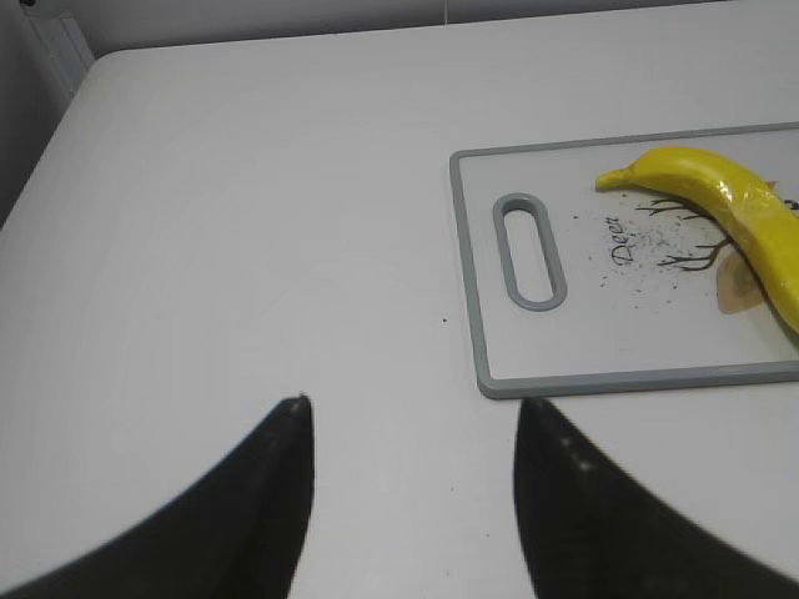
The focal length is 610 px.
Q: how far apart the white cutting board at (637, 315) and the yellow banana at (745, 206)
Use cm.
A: Approx. 10.7 centimetres.
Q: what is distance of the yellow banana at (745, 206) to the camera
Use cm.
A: Approx. 41.3 centimetres.
